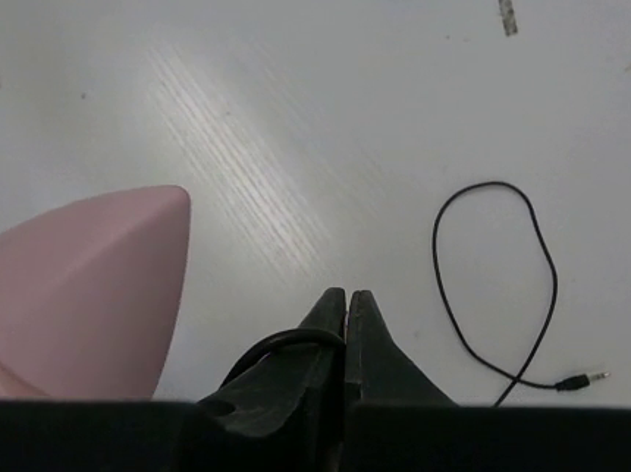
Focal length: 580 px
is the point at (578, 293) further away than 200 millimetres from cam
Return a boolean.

True

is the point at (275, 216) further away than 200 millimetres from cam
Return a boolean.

True

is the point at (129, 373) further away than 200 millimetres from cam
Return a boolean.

False

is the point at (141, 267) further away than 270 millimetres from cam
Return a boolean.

False

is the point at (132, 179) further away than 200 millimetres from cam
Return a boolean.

True

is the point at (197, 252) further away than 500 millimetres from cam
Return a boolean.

False

